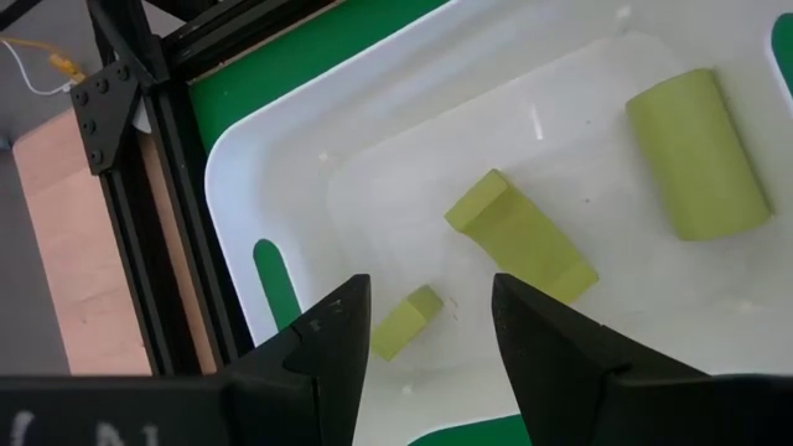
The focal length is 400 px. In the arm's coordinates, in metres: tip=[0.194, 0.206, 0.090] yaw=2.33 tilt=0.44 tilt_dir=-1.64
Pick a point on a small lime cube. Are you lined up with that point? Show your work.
Small lime cube: pixel (407, 322)
Going straight down, the gripper lands at: (478, 258)
Error right in the image ≈ -0.030 m
Error up in the image ≈ -0.028 m
Image right, in the arm's axes = (cos(yaw), sin(yaw)) = (cos(2.33), sin(2.33)) = (-0.688, 0.725)
Image up, in the arm's axes = (-sin(yaw), cos(yaw)) = (-0.725, -0.688)
Move = error right × image right + error up × image up = -0.030 × (-0.688, 0.725) + (-0.028) × (-0.725, -0.688) = (0.041, -0.002) m
Target = tip + move = (0.194, 0.206) + (0.041, -0.002) = (0.235, 0.204) m
Length of the move = √(0.041² + (-0.002)²) = 0.041 m
Lined up (within 0.02 m)? 0.041 ≥ 0.02, so no
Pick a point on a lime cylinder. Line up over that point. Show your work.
Lime cylinder: pixel (695, 156)
Going straight down, the gripper lands at: (478, 258)
Error right in the image ≈ 0.082 m
Error up in the image ≈ 0.043 m
Image right, in the arm's axes = (cos(yaw), sin(yaw)) = (cos(2.33), sin(2.33)) = (-0.688, 0.725)
Image up, in the arm's axes = (-sin(yaw), cos(yaw)) = (-0.725, -0.688)
Move = error right × image right + error up × image up = 0.082 × (-0.688, 0.725) + 0.043 × (-0.725, -0.688) = (-0.088, 0.030) m
Target = tip + move = (0.194, 0.206) + (-0.088, 0.030) = (0.106, 0.236) m
Length of the move = √((-0.088)² + 0.030²) = 0.093 m
Lined up before moving (within 0.02 m)? 0.093 ≥ 0.02, so no
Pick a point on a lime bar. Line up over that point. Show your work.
Lime bar: pixel (522, 237)
Going straight down, the gripper lands at: (478, 258)
Error right in the image ≈ 0.021 m
Error up in the image ≈ 0.012 m
Image right, in the arm's axes = (cos(yaw), sin(yaw)) = (cos(2.33), sin(2.33)) = (-0.688, 0.725)
Image up, in the arm's axes = (-sin(yaw), cos(yaw)) = (-0.725, -0.688)
Move = error right × image right + error up × image up = 0.021 × (-0.688, 0.725) + 0.012 × (-0.725, -0.688) = (-0.023, 0.007) m
Target = tip + move = (0.194, 0.206) + (-0.023, 0.007) = (0.171, 0.213) m
Length of the move = √((-0.023)² + 0.007²) = 0.024 m
Lined up before moving (within 0.02 m)? 0.024 ≥ 0.02, so no
